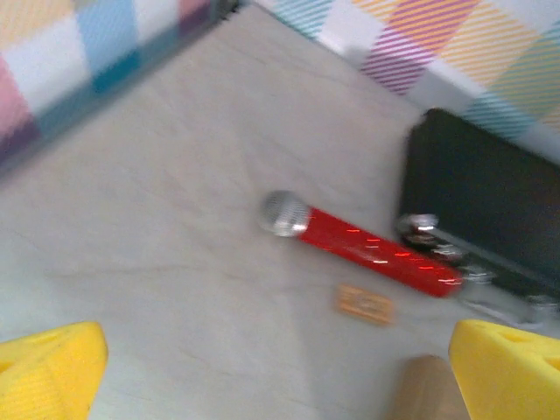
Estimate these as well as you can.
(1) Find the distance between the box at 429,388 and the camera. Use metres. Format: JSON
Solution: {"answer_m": 0.309}
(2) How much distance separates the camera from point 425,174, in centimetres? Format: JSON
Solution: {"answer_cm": 40.1}
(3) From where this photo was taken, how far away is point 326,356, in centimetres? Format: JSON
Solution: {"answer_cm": 34.1}
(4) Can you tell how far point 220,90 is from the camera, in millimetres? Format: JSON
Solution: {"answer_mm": 465}
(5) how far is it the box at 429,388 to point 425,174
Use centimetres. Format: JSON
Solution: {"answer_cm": 22.7}
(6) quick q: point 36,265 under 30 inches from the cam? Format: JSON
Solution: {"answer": true}
